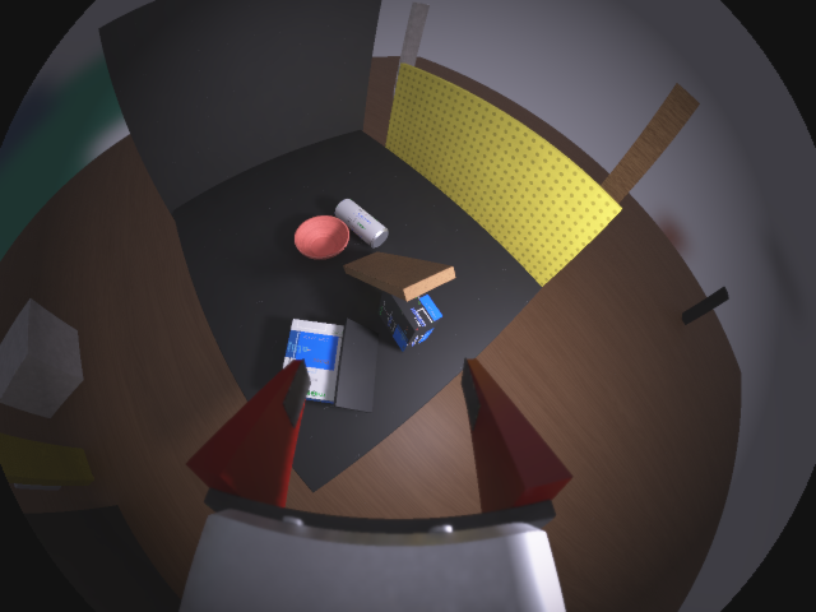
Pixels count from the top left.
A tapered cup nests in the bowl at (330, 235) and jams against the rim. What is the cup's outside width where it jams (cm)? 11 cm.
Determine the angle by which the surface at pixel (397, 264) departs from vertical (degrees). 44°.
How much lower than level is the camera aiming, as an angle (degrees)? 62°.
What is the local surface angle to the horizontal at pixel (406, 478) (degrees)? 0°.
